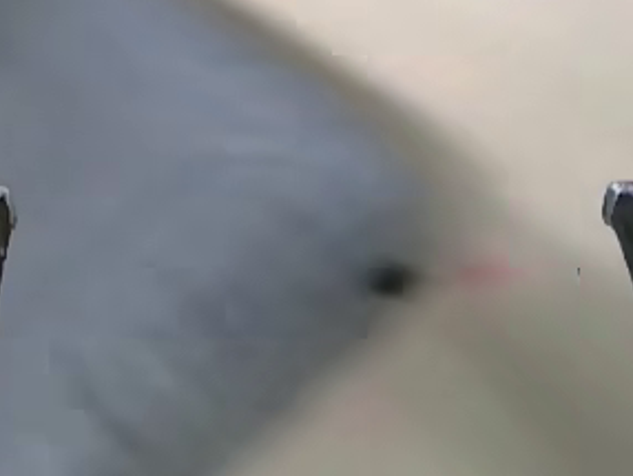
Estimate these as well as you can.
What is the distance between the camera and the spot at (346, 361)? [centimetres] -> 18.6 centimetres
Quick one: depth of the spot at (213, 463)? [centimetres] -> 18.3 centimetres
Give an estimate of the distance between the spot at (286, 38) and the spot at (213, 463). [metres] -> 0.115 metres
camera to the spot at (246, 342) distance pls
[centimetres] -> 18.7 centimetres
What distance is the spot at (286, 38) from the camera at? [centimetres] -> 23.5 centimetres
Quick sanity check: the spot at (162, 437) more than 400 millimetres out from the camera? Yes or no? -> no
